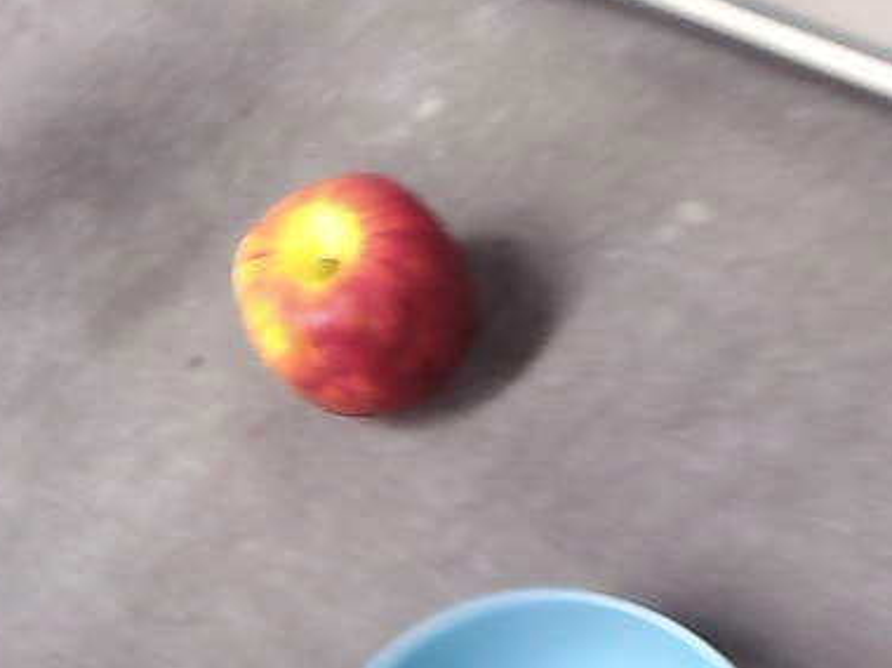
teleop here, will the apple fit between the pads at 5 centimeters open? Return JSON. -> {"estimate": false}
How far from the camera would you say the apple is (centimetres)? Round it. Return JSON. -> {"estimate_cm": 31}
